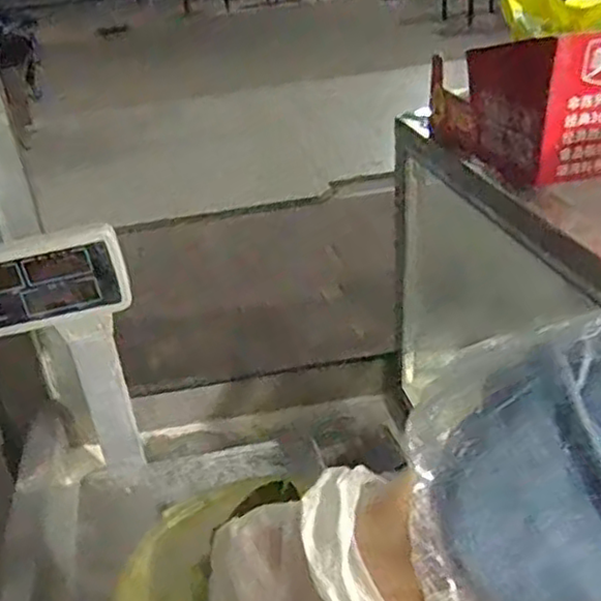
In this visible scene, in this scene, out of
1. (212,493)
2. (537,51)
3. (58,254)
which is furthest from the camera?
(58,254)

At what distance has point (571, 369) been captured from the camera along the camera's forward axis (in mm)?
234

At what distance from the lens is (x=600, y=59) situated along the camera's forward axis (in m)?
0.662

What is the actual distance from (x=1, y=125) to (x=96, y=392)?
42.8 cm

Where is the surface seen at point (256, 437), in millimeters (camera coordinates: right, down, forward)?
(-77, 236, 1170)

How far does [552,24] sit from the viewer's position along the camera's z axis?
66.5cm

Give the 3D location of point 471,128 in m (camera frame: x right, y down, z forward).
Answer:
(0.183, -0.179, 0.816)

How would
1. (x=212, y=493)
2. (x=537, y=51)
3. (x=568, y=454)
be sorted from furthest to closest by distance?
(x=537, y=51)
(x=212, y=493)
(x=568, y=454)

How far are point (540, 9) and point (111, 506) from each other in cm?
68.3

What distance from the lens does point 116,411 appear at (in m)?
0.883

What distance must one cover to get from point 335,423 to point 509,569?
984 millimetres

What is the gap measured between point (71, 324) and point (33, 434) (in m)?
0.332

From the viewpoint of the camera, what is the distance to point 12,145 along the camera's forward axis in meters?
1.036

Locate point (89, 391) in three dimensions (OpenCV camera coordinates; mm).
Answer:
(-265, 118, 863)

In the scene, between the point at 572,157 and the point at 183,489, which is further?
the point at 183,489

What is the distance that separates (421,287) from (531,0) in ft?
1.561

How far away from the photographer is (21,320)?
79.5 cm

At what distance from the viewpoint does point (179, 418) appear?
1.147m

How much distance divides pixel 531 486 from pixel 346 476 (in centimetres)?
7.0

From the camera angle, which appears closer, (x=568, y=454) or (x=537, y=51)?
(x=568, y=454)

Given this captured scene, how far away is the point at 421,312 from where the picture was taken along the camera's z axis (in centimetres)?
108.5

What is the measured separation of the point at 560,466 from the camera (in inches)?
8.67
